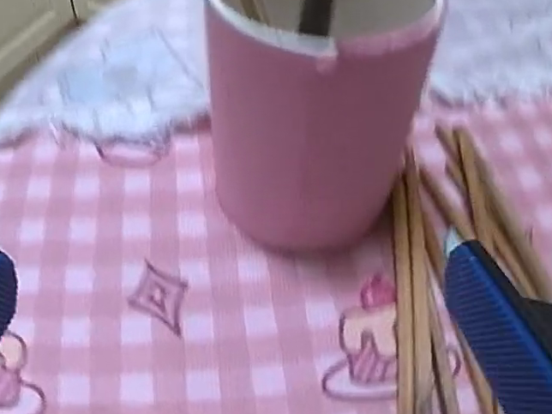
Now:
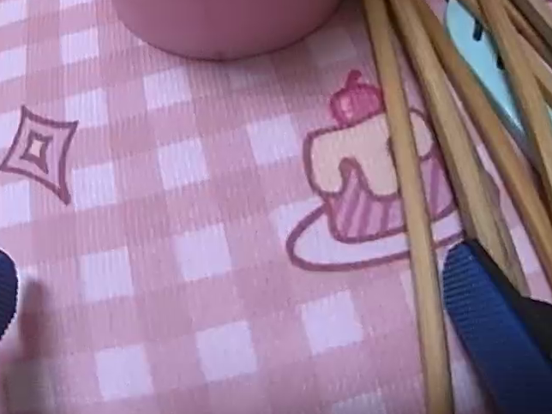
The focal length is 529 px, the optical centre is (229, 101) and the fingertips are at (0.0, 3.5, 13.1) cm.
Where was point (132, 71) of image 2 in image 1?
[229, 251]
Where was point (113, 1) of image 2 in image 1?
[217, 193]
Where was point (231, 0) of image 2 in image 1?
[310, 223]
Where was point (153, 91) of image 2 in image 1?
[243, 267]
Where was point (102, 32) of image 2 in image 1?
[208, 216]
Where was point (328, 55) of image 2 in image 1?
[363, 261]
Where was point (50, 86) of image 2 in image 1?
[169, 250]
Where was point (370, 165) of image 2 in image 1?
[380, 337]
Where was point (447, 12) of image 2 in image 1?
[447, 238]
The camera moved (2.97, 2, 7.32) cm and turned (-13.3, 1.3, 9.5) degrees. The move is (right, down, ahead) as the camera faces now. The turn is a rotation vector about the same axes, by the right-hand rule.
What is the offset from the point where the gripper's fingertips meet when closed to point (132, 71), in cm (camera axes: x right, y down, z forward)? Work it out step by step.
Match in image 1: (229, 251)
Lens distortion: small
With the camera's turn undone = (229, 251) rotated by (13.3, -1.3, -9.5) degrees = (231, 124)
Parallax in x = 231 - 132 = 99 px
Pixels from centre = 231 - 229 = 2 px
Depth = (focal length × move right - pixels from centre × move ahead) / parallax = (529 × 2.97 - 2 × 7.32) / 99 = (1571.13 - 14.64) / 99 = 1556.49 / 99 = 15.7 cm
Right of the camera = (x - centre x) × depth / focal length = (132 - 229) × 15.7 / 529 = -2.9 cm
Down from the camera = (y - centre y) × depth / focal length = (71 - 101) × 15.7 / 529 = -0.9 cm
From the fingertips = (right, down, depth) - fingertips = (-2.9, -0.9, 15.7) - (0.0, 3.5, 13.1) = (-2.9, -4.4, 2.6) cm
If I closed now, would that point be between the fingertips? no
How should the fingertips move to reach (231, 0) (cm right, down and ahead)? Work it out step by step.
Match in image 1: (310, 223)
Lens distortion: small
With the camera's turn undone = (310, 223) rotated by (13.3, -1.3, -9.5) degrees = (305, 85)
Parallax in y = 85 - 0 = 85 px
Pixels from centre = 85 - 101 = -16 px
Depth = (focal length × move down - pixels from centre × move ahead) / parallax = (529 × 2 - (-16) × 7.32) / 85 = (1058 - (-117.12)) / 85 = 1175.12 / 85 = 13.8 cm
Right of the camera = (x - centre x) × depth / focal length = (231 - 229) × 13.8 / 529 = 0.1 cm
Down from the camera = (y - centre y) × depth / focal length = (0 - 101) × 13.8 / 529 = -2.6 cm
From the fingertips = (right, down, depth) - fingertips = (0.1, -2.6, 13.8) - (0.0, 3.5, 13.1) = (0.1, -6.1, 0.7) cm
If I closed now, would that point be between the fingertips? no
